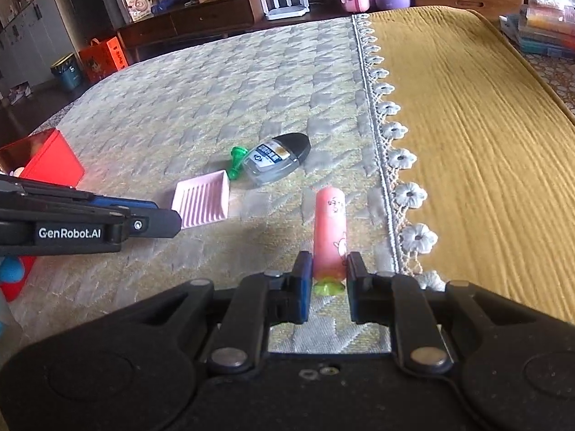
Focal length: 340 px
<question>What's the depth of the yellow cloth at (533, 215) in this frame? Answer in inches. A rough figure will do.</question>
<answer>approximately 7 in</answer>
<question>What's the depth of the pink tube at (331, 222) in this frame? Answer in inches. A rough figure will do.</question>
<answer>approximately 6 in</answer>
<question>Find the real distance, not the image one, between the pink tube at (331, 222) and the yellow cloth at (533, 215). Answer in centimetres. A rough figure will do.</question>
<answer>approximately 13 cm</answer>
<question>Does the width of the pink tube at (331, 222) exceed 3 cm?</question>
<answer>nope</answer>
